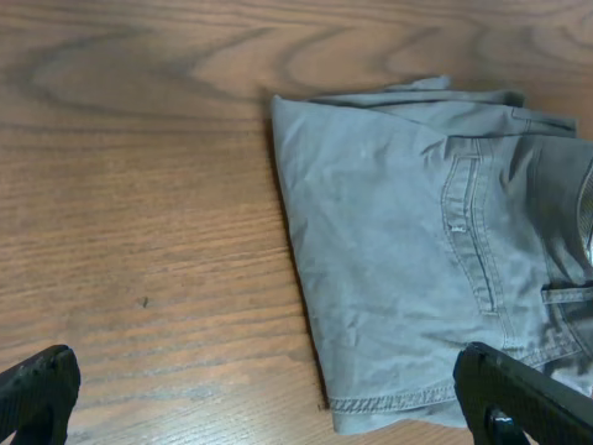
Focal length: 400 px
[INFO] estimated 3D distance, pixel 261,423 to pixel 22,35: 333 millimeters
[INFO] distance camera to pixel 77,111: 282 millimeters
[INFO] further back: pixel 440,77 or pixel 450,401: pixel 440,77
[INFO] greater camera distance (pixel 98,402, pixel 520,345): pixel 520,345
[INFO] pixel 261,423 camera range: 295 millimeters
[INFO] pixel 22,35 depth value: 275 millimeters
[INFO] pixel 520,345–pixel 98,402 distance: 378 millimeters
